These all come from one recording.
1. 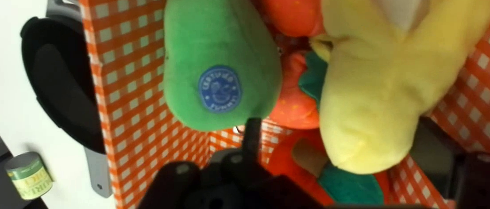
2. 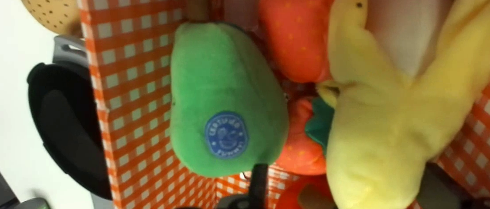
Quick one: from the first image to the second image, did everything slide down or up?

down

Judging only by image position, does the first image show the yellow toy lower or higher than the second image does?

higher

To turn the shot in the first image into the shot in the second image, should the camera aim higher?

yes

